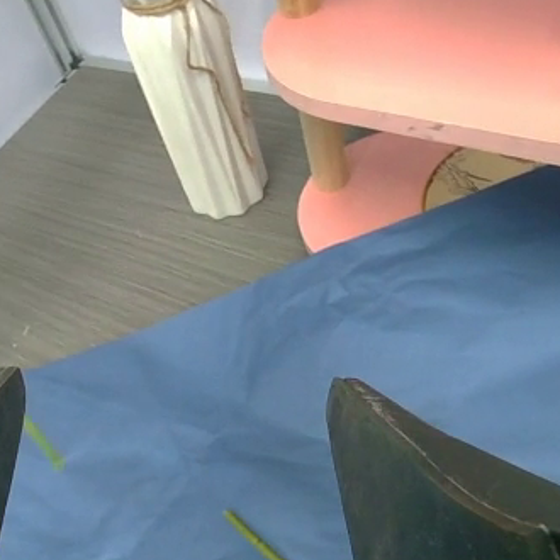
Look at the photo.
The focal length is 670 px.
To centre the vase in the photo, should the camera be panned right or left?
left
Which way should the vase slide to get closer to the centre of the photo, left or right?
right
